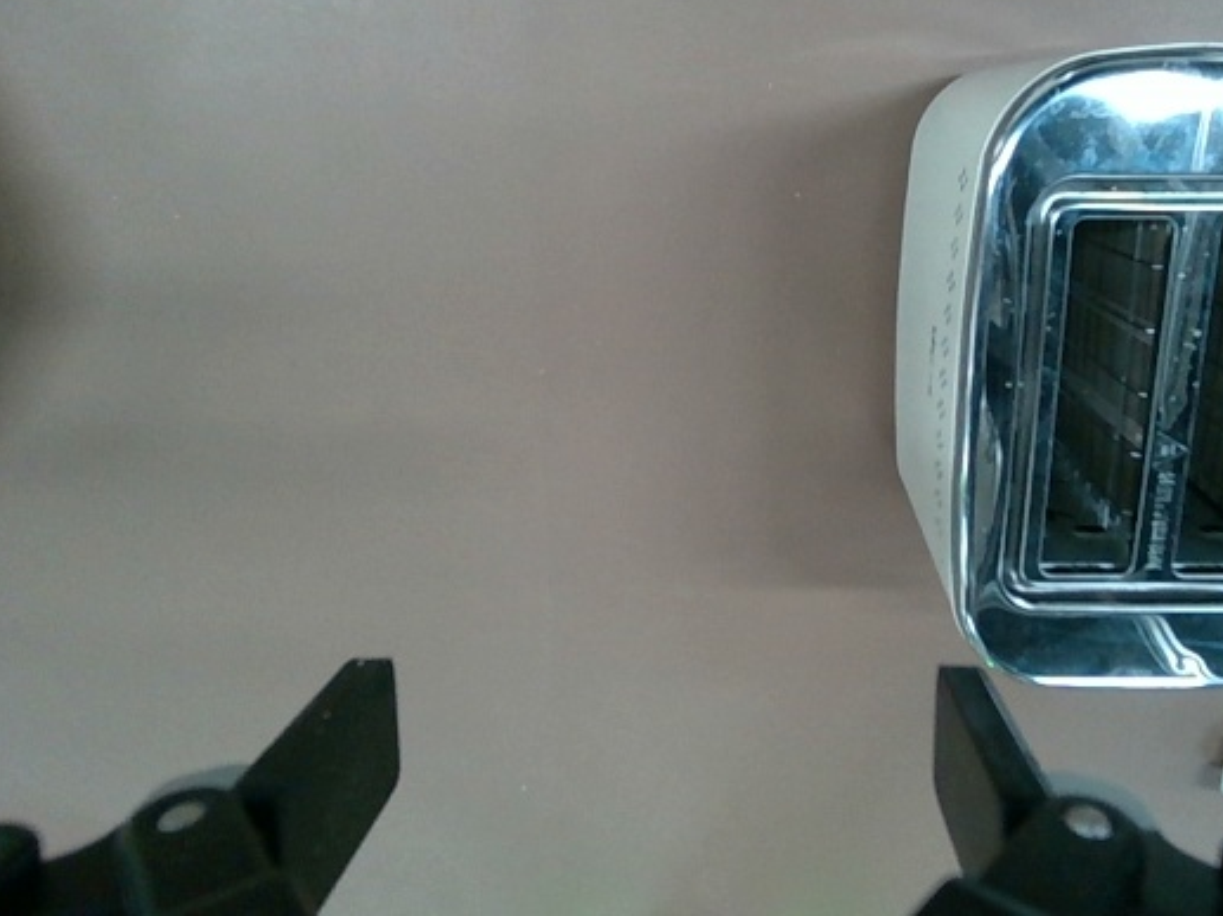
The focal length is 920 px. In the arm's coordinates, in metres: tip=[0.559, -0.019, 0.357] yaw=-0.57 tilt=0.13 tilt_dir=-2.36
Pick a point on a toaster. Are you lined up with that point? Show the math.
Toaster: at (1155, 360)
Going straight down, the gripper lands at: (726, 304)
Error right in the image: about 0.161 m
Error up in the image: about 0.013 m (measured parallel to the ground, though from here the point appears below the landing spot)
Image right, in the arm's axes = (cos(yaw), sin(yaw)) = (cos(-0.57), sin(-0.57)) = (0.842, -0.540)
Image up, in the arm's axes = (-sin(yaw), cos(yaw)) = (0.540, 0.842)
Move = error right * image right + error up * image up = 0.161 * (0.842, -0.540) + 0.013 * (0.540, 0.842) = (0.143, -0.076) m
Goal = tip + move = (0.559, -0.019) + (0.143, -0.076) = (0.702, -0.095) m
Distance to move = sqrt(0.143^2 + (-0.076)^2) = 0.162 m
Lined up (within 0.02 m)? 0.162 >= 0.02, so no
